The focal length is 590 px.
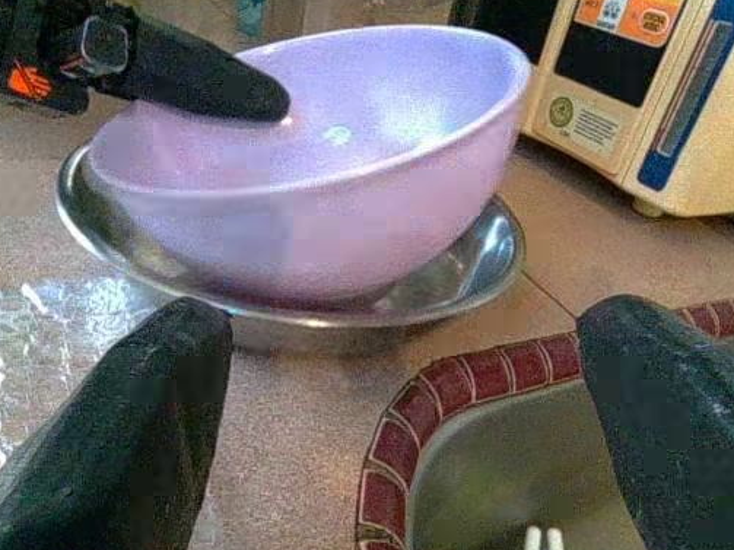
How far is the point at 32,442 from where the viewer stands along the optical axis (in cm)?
6.2

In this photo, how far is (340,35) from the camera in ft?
0.824

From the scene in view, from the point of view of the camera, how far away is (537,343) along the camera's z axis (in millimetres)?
236

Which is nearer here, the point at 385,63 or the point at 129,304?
the point at 129,304

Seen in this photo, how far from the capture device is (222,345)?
0.091m

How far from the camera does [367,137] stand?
25.6 cm

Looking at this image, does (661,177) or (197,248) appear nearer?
(197,248)

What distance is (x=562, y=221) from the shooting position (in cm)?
34.2

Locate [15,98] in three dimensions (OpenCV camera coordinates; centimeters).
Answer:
(-11.2, -5.6, 18.4)

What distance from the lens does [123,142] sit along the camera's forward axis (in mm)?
206

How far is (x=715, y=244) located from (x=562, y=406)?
0.187 meters

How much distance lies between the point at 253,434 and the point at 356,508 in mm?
38

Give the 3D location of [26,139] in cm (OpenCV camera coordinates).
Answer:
(-18.3, -7.3, 31.1)

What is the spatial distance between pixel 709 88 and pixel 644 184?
5.9 centimetres

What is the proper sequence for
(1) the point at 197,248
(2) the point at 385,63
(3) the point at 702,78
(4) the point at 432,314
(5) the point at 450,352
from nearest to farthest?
(1) the point at 197,248, (4) the point at 432,314, (5) the point at 450,352, (2) the point at 385,63, (3) the point at 702,78

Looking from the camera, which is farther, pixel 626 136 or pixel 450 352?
pixel 626 136

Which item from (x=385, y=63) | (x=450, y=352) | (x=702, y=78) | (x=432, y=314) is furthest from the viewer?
(x=702, y=78)

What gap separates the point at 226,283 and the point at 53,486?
0.125m

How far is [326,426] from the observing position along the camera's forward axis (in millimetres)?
179

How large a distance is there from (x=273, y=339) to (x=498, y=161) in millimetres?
91

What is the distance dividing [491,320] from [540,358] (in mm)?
25

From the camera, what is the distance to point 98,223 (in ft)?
0.658

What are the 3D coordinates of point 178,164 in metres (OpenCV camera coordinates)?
(-0.074, -0.044, 0.229)
